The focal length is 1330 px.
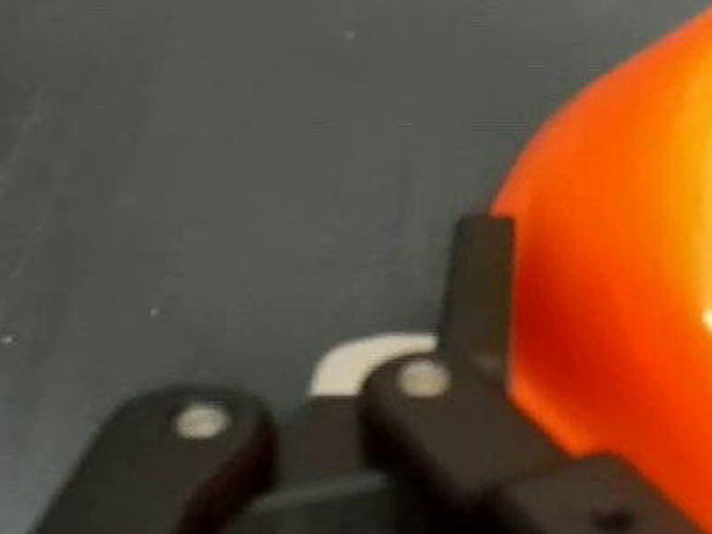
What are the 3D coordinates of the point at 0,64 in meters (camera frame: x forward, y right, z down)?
(0.215, -0.054, -0.032)

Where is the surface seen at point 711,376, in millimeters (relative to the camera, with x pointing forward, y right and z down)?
(119, 32, 10)

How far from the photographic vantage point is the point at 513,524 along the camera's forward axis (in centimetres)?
9.5

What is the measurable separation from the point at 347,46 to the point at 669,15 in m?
0.055

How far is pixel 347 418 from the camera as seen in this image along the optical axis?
4.96 inches

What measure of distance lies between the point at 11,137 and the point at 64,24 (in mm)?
20

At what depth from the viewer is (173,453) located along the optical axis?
0.112 meters

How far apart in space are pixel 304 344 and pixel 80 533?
10.7 cm

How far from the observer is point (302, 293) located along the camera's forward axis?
21.2 centimetres

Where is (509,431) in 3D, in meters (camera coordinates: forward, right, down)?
(0.113, 0.013, 0.014)

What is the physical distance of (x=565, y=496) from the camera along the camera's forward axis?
0.097 metres

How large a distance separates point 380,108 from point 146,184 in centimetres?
3.8

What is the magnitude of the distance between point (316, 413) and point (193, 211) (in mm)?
91

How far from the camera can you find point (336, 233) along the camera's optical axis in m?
0.213

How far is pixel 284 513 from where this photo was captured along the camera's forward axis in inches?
4.55

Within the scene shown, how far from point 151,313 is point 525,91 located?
0.069 metres

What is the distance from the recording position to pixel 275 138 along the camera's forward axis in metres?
0.215

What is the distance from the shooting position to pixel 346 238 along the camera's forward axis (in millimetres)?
213
